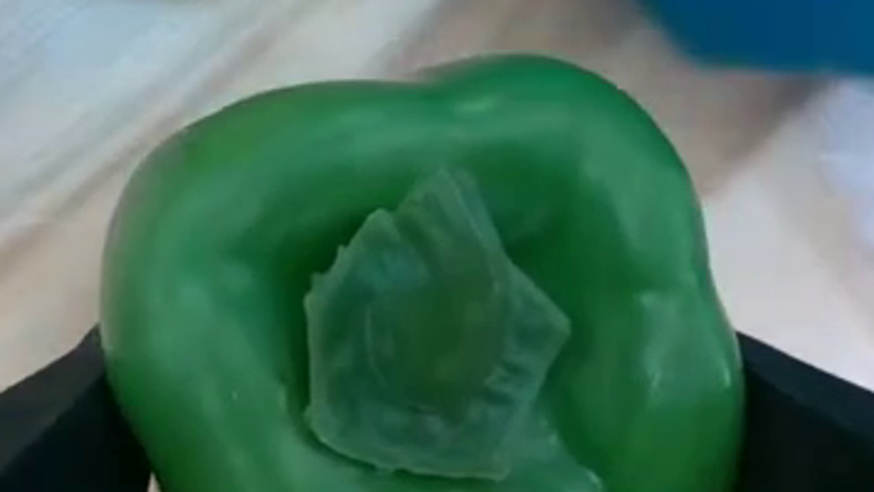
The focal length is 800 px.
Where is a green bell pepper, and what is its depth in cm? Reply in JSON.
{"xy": [413, 354], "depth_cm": 7.9}
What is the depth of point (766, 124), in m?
0.196
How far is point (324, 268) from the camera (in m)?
0.081
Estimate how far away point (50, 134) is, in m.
0.155
